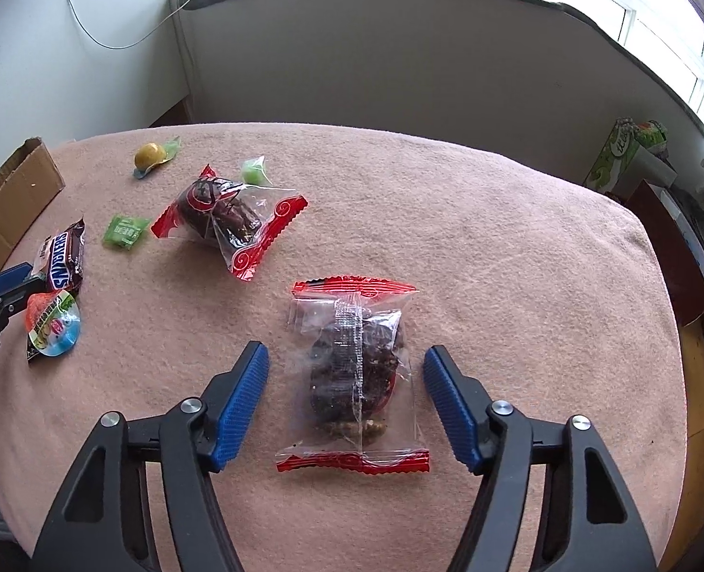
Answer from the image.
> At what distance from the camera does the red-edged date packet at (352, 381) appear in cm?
9.3
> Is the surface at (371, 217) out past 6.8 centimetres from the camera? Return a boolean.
true
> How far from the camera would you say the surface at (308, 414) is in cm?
9.1
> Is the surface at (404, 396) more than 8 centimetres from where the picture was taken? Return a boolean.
true
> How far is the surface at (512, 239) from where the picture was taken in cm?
16.0
